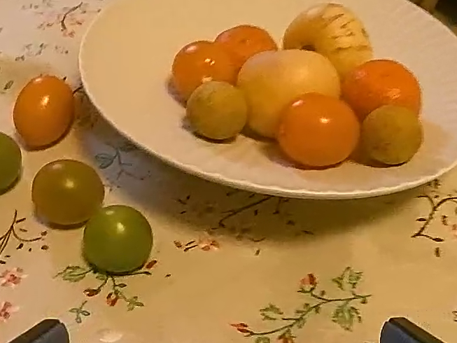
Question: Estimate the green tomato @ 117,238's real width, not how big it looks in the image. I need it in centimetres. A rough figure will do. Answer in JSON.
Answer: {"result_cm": 3}

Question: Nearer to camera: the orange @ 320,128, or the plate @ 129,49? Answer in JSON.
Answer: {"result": "orange"}

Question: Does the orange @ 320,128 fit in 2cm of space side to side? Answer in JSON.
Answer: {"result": false}

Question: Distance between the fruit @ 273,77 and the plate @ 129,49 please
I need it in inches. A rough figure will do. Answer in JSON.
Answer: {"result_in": 3}

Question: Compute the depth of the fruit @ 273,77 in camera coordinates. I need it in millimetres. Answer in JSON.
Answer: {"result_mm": 226}

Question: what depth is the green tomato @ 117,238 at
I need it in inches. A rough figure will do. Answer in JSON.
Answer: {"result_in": 8}

